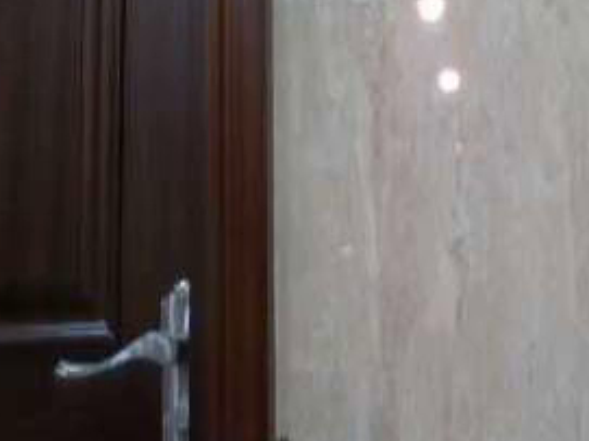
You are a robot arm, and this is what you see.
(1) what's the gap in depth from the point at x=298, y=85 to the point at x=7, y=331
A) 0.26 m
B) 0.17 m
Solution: B)
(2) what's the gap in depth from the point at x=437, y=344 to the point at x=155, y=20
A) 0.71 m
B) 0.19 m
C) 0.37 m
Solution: B)
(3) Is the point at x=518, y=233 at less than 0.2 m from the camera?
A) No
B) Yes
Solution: A)
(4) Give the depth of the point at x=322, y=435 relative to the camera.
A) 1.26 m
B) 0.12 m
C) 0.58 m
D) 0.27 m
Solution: C)
